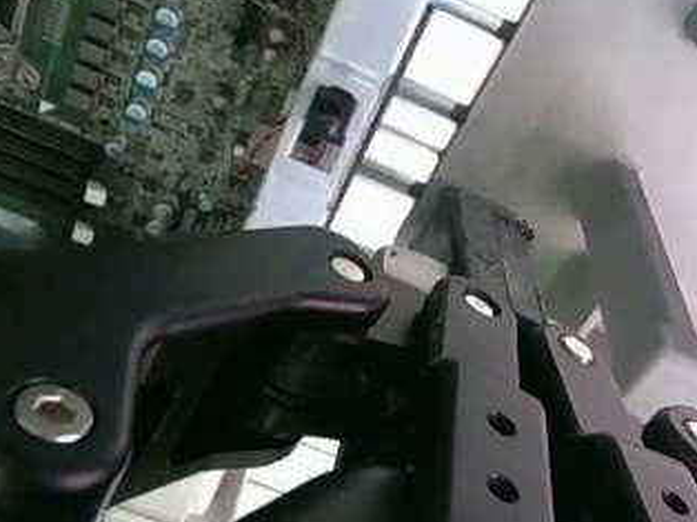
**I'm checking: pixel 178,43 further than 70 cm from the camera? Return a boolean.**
False

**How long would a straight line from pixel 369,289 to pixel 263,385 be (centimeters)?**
1.8 cm.

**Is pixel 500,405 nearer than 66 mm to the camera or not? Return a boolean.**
False

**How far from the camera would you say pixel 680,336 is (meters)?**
0.256 m.

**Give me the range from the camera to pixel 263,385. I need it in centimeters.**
10.9 cm.

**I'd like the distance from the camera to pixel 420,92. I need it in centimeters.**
36.5 cm.

